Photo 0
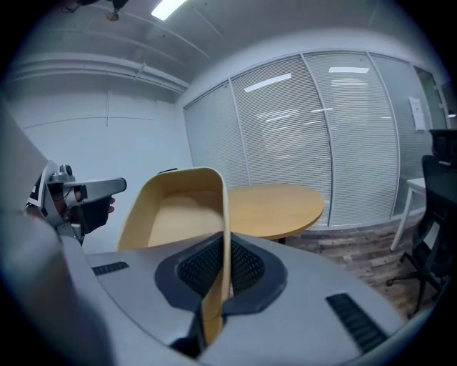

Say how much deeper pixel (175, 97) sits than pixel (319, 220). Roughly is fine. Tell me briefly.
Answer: Pixel (175, 97) is 0.7 metres farther back.
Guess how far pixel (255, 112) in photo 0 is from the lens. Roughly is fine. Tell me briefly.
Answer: I'd say 1.3 metres.
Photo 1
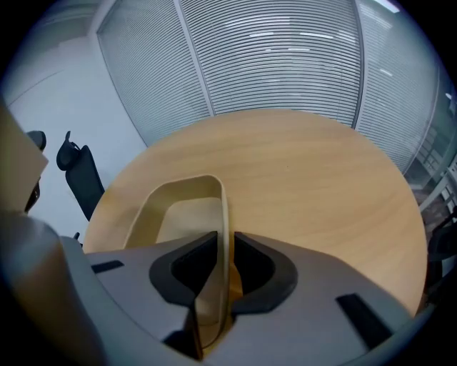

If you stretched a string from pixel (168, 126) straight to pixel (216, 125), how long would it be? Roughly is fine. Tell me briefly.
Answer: approx 0.8 metres
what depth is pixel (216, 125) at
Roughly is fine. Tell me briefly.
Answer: Looks like 0.5 metres.
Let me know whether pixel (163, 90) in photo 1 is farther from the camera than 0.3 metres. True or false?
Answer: True
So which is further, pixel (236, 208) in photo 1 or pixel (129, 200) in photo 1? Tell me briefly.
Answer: Pixel (129, 200) in photo 1 lies farther out.
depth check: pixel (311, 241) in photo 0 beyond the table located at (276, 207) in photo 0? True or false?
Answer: True
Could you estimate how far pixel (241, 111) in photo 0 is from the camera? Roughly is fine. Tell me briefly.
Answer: Pixel (241, 111) in photo 0 sits about 1.4 metres away.
